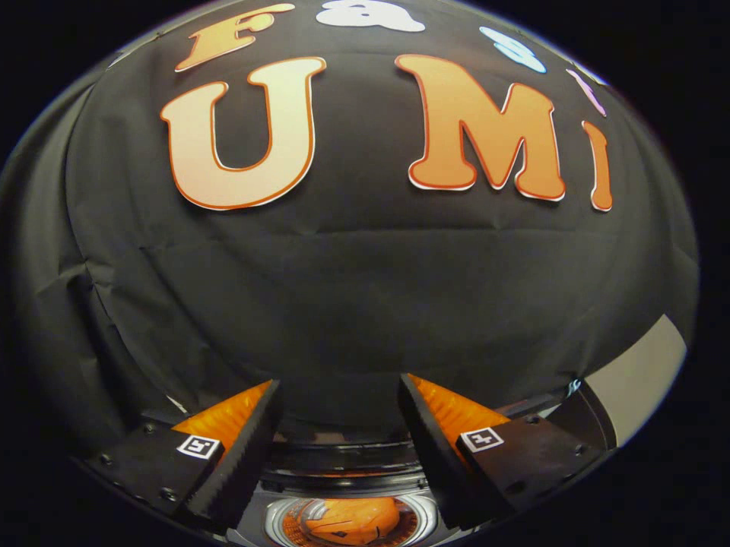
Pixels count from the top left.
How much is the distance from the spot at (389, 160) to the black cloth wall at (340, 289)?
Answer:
~27.9 cm
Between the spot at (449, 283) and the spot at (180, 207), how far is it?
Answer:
~56.6 cm
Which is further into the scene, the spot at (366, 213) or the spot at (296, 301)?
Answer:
the spot at (296, 301)
